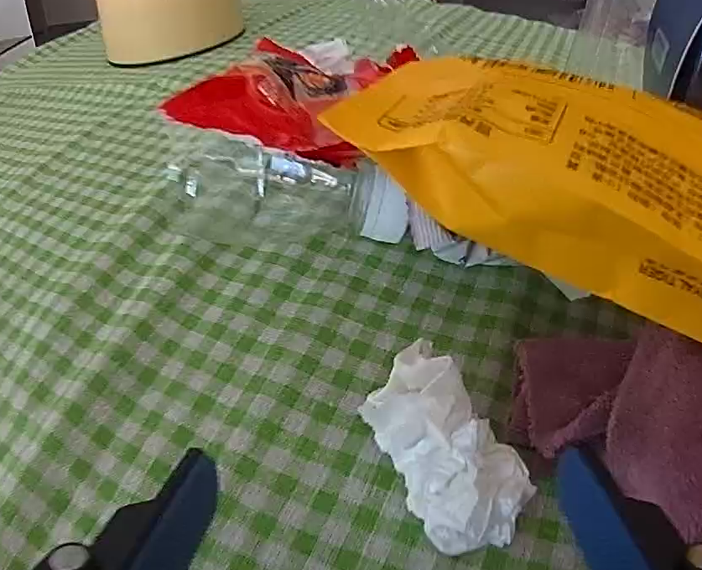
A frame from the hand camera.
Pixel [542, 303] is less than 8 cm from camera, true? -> no
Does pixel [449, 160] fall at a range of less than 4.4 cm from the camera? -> no
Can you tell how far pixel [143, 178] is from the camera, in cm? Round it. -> 27 cm
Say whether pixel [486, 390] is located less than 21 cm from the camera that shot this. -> yes
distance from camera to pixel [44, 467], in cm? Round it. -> 15 cm
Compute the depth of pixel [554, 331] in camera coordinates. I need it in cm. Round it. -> 18 cm
